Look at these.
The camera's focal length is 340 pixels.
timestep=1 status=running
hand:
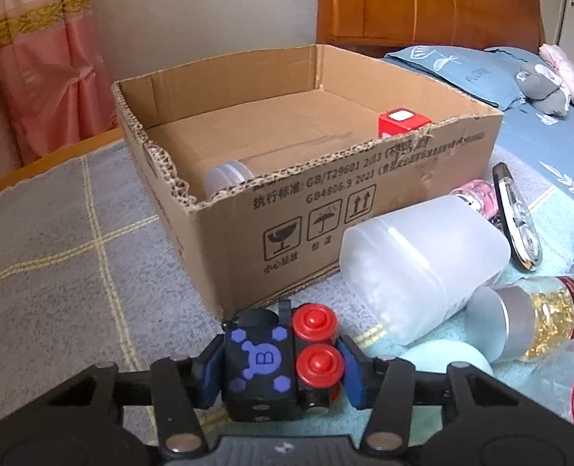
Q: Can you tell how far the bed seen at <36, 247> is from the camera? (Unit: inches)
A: approximately 8.1 inches
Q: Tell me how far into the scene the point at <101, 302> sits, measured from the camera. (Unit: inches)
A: approximately 6.9 inches
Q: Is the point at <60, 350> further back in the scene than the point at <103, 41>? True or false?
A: false
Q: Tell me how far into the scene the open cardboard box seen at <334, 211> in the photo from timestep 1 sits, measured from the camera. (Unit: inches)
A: approximately 6.5 inches
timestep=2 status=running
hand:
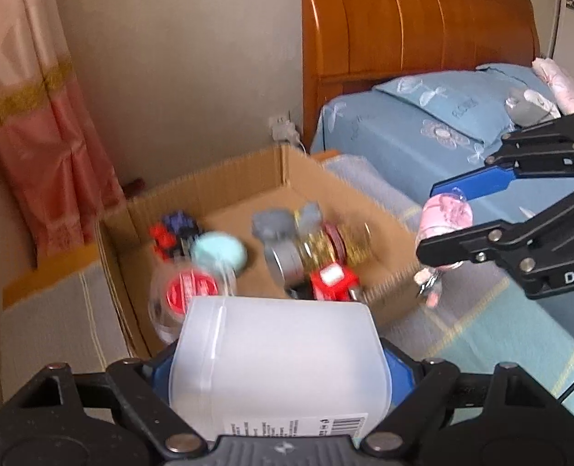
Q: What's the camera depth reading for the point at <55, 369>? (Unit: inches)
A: approximately 3.1 inches
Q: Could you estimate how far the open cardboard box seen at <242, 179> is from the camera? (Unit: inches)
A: approximately 16.5 inches
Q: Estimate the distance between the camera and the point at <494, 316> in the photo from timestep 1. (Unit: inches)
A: approximately 5.3 inches
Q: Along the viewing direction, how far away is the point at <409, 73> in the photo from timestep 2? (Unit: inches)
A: approximately 43.9 inches
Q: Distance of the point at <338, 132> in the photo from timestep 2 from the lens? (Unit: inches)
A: approximately 39.2 inches
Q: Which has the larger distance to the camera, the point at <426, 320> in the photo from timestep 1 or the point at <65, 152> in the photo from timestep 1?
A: the point at <65, 152> in the photo from timestep 1
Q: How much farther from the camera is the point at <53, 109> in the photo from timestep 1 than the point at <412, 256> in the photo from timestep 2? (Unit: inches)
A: 9.5 inches
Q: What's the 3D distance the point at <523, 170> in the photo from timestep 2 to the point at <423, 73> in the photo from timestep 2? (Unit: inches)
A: approximately 46.5 inches
